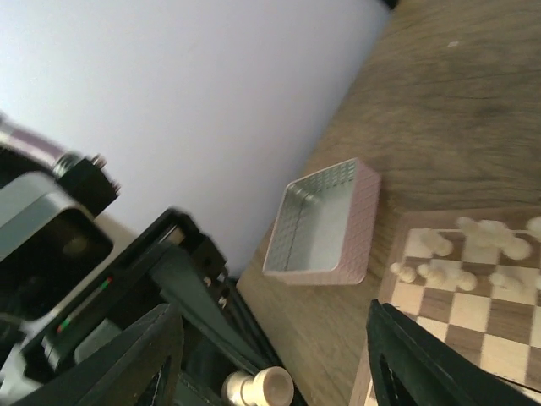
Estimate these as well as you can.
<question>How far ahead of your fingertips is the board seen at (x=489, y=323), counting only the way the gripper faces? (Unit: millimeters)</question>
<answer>132mm or so.</answer>
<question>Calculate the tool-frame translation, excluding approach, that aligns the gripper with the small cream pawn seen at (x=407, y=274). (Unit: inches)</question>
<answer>Move 5.5in to the right and 5.5in down.</answer>
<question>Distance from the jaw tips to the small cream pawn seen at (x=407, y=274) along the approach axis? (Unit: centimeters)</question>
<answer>Looks like 20.8cm.</answer>
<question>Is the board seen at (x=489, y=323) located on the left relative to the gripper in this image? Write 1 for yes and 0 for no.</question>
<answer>0</answer>
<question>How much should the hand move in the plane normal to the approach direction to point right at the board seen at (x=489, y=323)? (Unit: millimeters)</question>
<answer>Move 178mm to the right and 132mm down.</answer>
